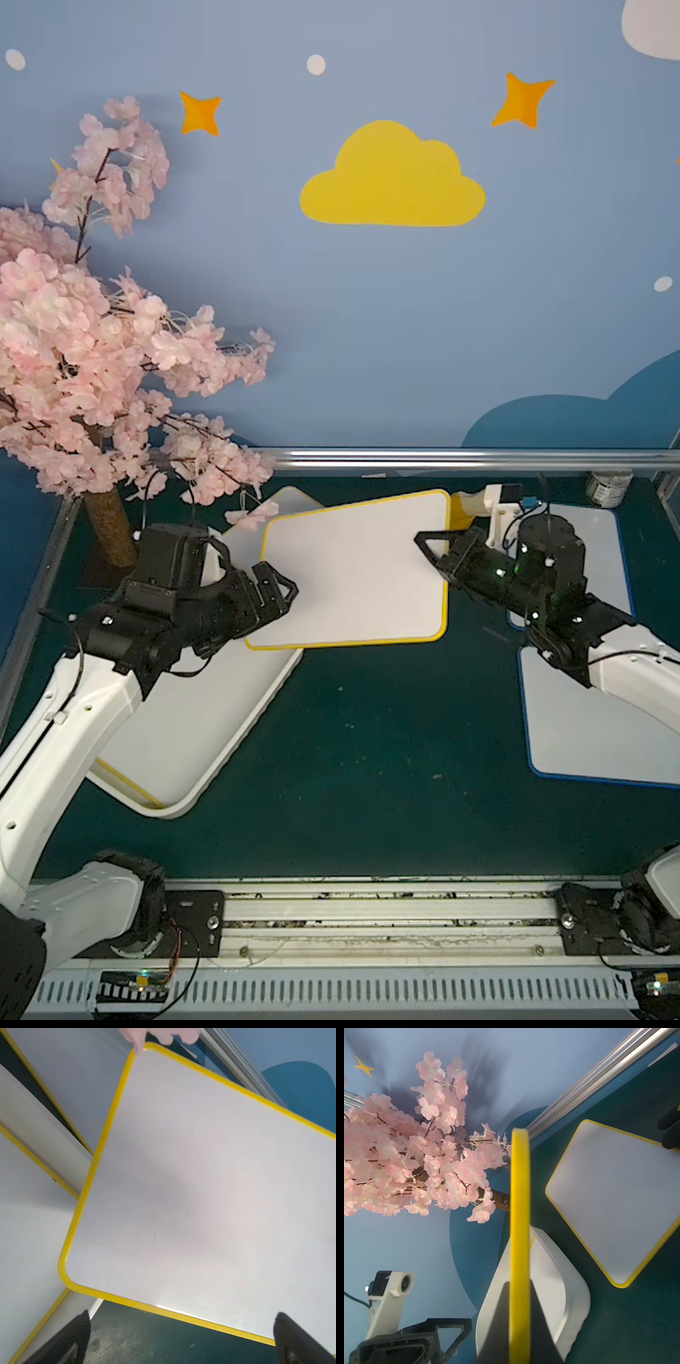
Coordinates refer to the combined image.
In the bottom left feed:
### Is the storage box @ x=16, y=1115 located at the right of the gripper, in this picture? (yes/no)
No.

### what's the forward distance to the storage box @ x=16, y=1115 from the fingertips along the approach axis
151 mm.

